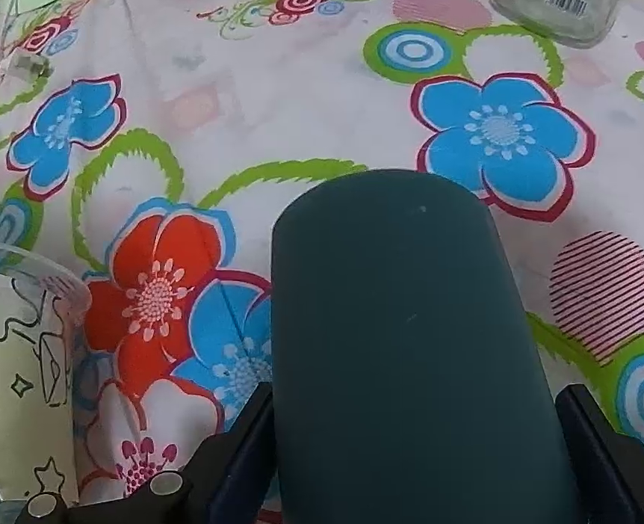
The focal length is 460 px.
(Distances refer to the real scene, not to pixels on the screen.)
What distance separates the spot at pixel <475, 147> from the spot at pixel <547, 173>?
About 0.032 m

Which is the closer of the two, the spot at pixel <525, 297> or the spot at pixel <556, 118>?
The spot at pixel <525, 297>

What is the depth value of the spot at pixel <188, 474>?
About 0.084 m

Which lies at a shorter distance from the camera: the spot at pixel <475, 147> or the spot at pixel <193, 384>?
The spot at pixel <193, 384>

